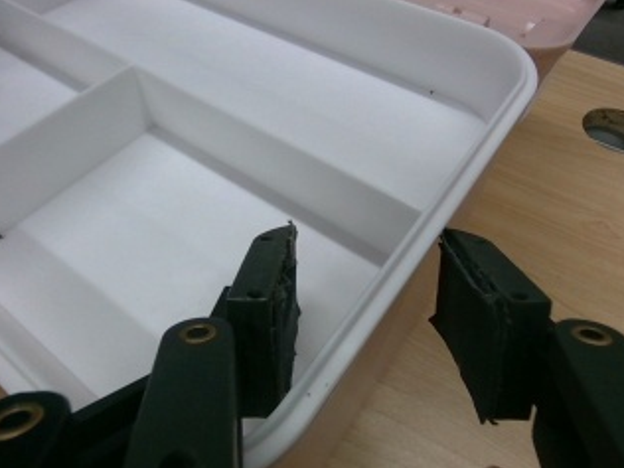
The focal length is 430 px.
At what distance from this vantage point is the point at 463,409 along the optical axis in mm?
193

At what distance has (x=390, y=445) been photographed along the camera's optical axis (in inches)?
7.33

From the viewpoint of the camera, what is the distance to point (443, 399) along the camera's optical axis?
196 millimetres

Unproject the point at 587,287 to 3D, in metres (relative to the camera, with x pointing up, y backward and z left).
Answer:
(-0.029, -0.225, -0.150)

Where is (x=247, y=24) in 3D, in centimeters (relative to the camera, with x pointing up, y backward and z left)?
(9.8, -20.2, 3.0)

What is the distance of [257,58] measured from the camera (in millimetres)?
175

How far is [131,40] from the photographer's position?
0.629 ft

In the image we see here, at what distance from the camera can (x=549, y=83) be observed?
327 mm

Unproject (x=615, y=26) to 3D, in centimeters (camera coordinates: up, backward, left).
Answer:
(71.4, -141.5, -104.4)

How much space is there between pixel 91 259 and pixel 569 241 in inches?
9.61

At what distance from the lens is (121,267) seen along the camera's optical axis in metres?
0.116

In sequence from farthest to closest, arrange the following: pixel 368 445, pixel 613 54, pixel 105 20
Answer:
pixel 613 54 > pixel 105 20 > pixel 368 445

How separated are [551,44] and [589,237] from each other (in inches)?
4.51

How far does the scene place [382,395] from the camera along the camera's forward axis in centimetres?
19.8

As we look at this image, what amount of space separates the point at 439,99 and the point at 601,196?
0.581 feet

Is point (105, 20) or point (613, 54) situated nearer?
point (105, 20)

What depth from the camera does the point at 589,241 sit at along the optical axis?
0.242 meters

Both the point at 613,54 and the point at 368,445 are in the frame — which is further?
the point at 613,54

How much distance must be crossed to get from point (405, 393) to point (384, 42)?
0.498 feet

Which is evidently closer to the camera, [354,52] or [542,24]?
[354,52]

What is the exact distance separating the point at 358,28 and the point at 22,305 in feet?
0.460

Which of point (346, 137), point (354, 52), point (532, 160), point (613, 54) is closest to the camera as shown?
point (346, 137)
